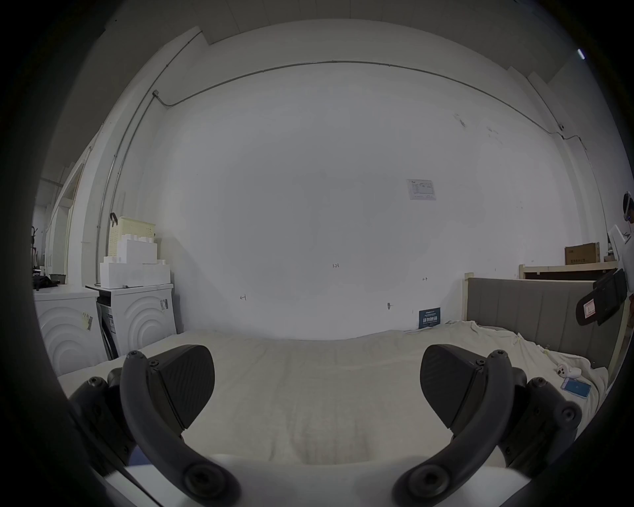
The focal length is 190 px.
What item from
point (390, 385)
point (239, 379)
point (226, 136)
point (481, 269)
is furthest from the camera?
point (226, 136)

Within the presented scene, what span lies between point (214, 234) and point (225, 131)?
982mm

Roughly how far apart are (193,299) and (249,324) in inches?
20.99

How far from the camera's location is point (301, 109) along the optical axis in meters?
1.30

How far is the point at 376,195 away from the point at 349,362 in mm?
1040

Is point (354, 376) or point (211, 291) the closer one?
point (354, 376)

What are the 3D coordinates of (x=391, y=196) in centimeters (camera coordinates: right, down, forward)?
(51.2, -39.9, 120.2)

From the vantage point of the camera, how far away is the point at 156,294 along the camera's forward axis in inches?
38.52

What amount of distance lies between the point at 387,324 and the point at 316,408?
83.1 centimetres

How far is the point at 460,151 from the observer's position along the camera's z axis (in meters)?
1.19

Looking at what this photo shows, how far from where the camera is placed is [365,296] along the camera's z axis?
1.17 meters

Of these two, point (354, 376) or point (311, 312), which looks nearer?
point (354, 376)

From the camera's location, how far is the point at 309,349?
95.1 cm

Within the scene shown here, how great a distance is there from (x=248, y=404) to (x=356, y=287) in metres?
0.91

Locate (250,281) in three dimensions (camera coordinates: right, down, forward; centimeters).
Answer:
(-46.2, 18.8, 122.6)

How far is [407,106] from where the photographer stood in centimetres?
125.3

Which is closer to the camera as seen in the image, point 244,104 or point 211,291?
point 211,291

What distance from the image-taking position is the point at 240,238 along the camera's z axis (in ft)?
4.11

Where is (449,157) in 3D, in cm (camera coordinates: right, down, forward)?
(112.1, -82.3, 119.1)

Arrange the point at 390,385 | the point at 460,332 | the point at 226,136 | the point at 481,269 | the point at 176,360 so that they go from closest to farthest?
the point at 176,360 < the point at 390,385 < the point at 460,332 < the point at 481,269 < the point at 226,136

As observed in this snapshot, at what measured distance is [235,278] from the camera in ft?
4.06

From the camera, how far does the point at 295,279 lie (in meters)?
1.21

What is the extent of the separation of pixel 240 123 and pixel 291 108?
48.1 centimetres
